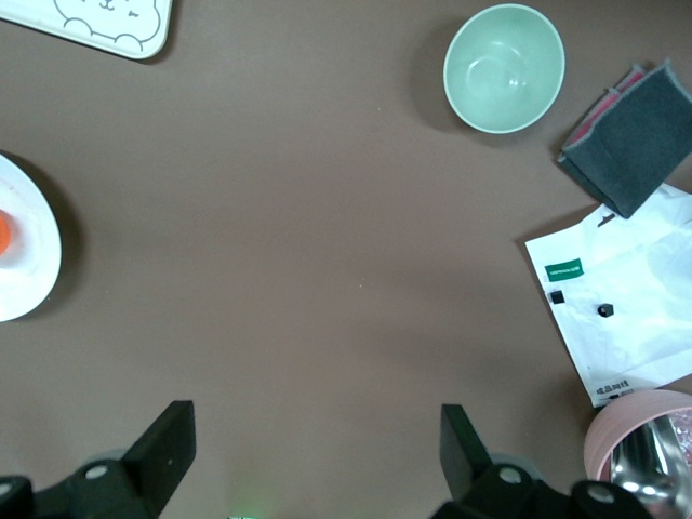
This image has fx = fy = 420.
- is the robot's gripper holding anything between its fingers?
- no, it's empty
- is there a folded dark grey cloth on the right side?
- yes, there is
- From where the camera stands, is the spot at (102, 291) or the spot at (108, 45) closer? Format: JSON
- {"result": "spot at (108, 45)"}
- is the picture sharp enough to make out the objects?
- yes, it's fairly clear and the objects are easy to make out.
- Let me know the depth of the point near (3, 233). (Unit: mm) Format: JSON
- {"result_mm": 503}
